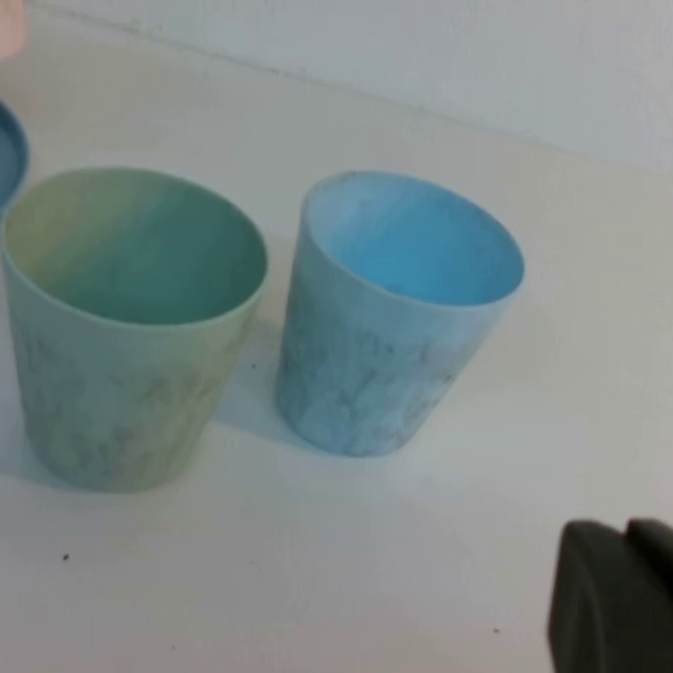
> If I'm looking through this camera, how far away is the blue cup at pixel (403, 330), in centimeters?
approx. 26.6 cm
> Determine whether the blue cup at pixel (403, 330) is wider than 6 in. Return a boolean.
false
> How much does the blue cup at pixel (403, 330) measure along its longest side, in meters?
approx. 0.104 m
